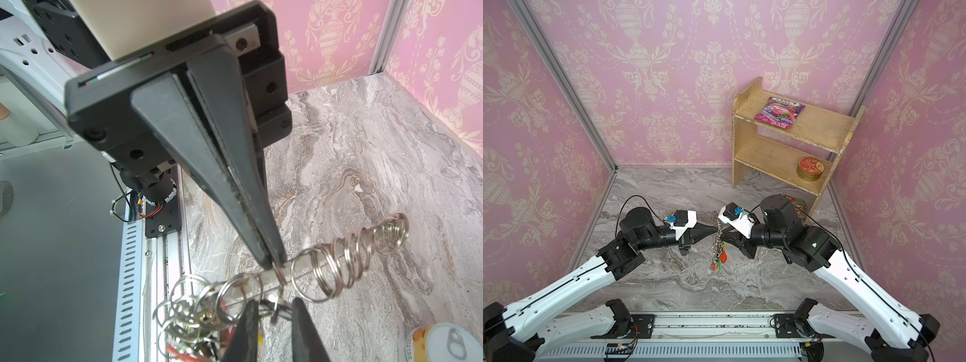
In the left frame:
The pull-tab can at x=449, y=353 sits 34 cm from the gripper's fingertips.
